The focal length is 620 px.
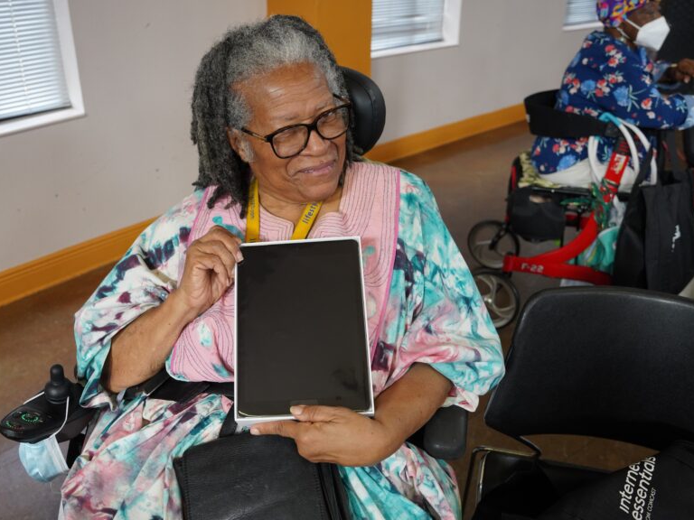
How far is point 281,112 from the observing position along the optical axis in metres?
1.17

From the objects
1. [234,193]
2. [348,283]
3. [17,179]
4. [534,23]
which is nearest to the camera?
[348,283]

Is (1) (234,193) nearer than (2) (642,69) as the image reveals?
Yes

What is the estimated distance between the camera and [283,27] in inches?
47.2

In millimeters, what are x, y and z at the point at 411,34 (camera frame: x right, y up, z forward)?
(490, 1719, 4753)

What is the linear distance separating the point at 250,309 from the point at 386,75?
3.74 m

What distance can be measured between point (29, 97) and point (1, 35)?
28 centimetres

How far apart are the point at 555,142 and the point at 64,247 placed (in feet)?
7.67

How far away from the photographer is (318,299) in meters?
1.09

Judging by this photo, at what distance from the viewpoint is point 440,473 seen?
1231 millimetres

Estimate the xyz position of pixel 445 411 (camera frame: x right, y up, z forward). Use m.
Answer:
(0.19, -0.29, 1.21)

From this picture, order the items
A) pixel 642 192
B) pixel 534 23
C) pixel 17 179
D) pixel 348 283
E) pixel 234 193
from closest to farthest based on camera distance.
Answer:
pixel 348 283, pixel 234 193, pixel 642 192, pixel 17 179, pixel 534 23

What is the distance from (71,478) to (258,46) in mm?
901

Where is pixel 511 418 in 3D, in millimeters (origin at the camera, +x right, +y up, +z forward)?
(339, -327, 1298)

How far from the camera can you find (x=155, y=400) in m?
1.26

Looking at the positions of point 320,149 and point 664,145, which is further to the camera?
point 664,145

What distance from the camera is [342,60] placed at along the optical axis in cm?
381

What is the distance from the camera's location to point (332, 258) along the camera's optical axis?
3.64 ft

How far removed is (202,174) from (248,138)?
16cm

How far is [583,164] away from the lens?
98.8 inches

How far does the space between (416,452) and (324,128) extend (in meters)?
0.66

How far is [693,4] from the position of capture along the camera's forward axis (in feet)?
17.9
